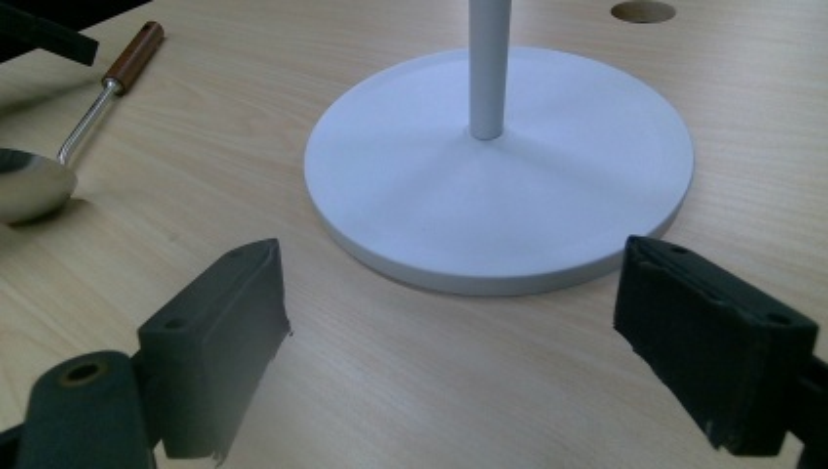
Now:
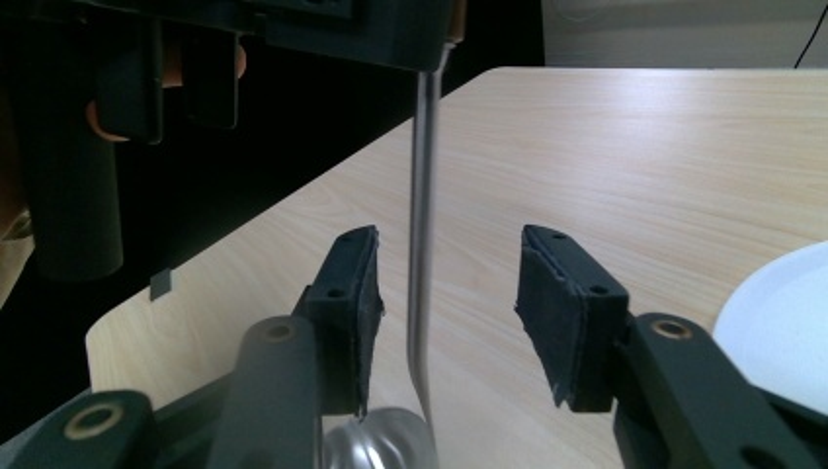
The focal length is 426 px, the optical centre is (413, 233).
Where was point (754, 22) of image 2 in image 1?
out of view
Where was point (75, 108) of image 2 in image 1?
out of view
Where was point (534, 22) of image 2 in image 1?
out of view
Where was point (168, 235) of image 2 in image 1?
out of view
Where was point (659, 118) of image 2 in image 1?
out of view
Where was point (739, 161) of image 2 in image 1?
[415, 20]
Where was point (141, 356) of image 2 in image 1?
out of view
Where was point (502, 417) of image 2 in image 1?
[172, 179]
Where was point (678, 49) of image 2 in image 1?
out of view
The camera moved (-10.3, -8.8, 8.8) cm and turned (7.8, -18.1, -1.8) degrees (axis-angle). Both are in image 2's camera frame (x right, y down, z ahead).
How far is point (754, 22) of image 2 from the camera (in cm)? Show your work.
Same point in image 1: out of view, so can't triangulate
Depth by eye ≈ 112.3 cm
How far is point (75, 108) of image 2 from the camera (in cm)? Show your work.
Same point in image 1: out of view, so can't triangulate
Depth by eye ≈ 16.0 cm
